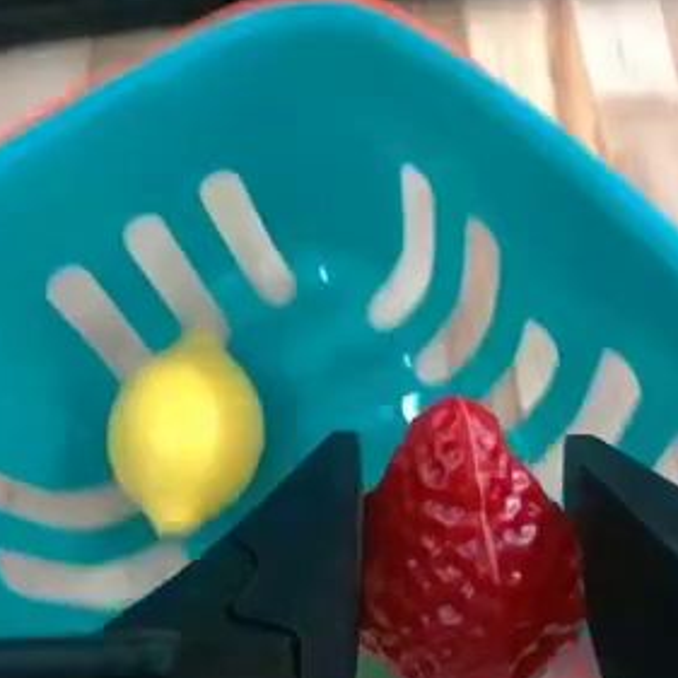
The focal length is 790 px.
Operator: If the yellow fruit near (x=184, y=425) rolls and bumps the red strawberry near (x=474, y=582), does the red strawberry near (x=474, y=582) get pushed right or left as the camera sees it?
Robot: right
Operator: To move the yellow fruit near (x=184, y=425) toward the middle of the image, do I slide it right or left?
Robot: right
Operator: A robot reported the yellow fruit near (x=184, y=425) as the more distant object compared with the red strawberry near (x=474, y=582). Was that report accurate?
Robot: yes
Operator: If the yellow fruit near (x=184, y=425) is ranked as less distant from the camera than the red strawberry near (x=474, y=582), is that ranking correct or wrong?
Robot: wrong
